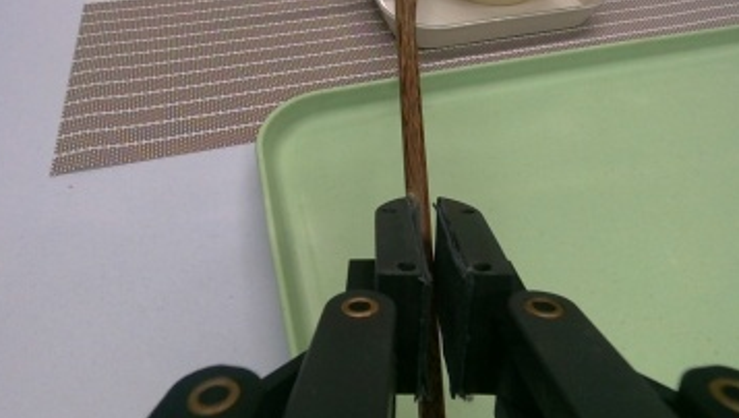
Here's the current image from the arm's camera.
Q1. What's the depth to the spot at pixel (x=694, y=342) (cm)?
A1. 16.0

Q2. Please determine whether the spot at pixel (x=73, y=185) is closer to the camera than the spot at pixel (x=5, y=290). (yes/no)
A2. no

Q3. how far away is the spot at pixel (x=5, y=290) from the spot at pixel (x=711, y=270)
(Unit: cm)
A3. 27.8

Q4. Depth to the spot at pixel (x=737, y=69), please. (Unit: cm)
A4. 26.1

Q5. What's the range from the camera to the spot at pixel (x=615, y=323) (cm)?
A5. 16.5

